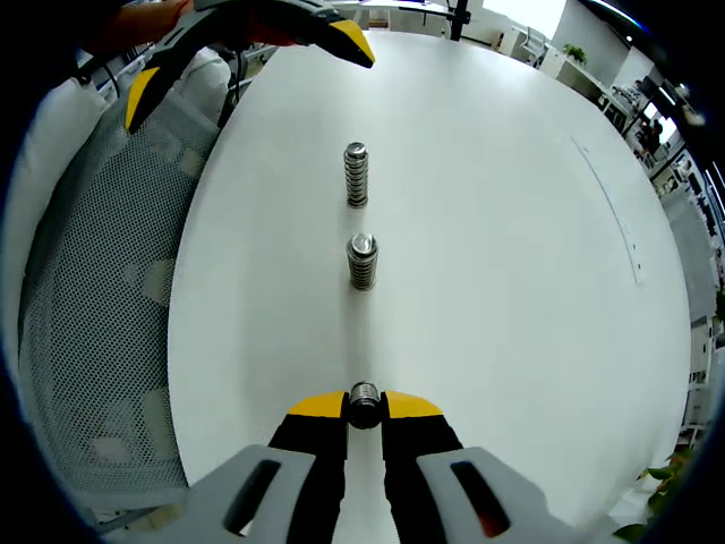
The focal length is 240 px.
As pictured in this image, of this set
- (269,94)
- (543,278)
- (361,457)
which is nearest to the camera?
(361,457)

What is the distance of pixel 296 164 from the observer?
19.9 centimetres

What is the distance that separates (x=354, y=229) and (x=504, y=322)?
13.6 centimetres

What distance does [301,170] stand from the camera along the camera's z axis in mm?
197

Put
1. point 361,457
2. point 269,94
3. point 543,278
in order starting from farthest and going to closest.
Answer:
point 269,94, point 543,278, point 361,457

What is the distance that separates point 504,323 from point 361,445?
13.6 cm

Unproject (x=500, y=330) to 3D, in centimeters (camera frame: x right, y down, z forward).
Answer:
(10.1, 3.7, 15.8)

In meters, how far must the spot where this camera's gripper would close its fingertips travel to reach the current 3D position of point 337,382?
0.032

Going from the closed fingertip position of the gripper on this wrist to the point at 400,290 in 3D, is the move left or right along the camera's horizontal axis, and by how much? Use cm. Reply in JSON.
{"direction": "right", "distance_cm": 2.0}

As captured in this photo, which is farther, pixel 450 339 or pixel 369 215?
pixel 369 215

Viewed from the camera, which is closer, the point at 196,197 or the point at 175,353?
the point at 175,353

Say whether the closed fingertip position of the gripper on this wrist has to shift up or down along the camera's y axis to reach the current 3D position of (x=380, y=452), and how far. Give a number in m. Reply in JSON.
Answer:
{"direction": "down", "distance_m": 0.054}

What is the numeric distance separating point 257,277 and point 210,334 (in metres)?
0.060

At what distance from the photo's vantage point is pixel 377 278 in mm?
168

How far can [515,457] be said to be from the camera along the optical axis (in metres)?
0.126

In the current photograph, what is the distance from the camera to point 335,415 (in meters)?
0.082

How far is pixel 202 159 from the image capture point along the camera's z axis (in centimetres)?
21.4

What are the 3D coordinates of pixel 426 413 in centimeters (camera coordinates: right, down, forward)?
(2.4, 5.1, 8.2)

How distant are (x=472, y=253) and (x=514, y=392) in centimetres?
11.6

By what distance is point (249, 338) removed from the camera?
0.153 meters

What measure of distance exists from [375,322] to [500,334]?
0.095 meters

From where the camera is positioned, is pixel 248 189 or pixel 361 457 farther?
pixel 248 189

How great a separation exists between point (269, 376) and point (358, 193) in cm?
14.5

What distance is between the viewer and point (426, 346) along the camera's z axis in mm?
155

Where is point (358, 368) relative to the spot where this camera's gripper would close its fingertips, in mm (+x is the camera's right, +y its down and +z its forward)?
(-9, -5, 24)

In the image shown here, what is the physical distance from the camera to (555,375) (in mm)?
146

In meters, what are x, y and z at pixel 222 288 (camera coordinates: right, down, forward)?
(-0.112, 0.005, 0.163)
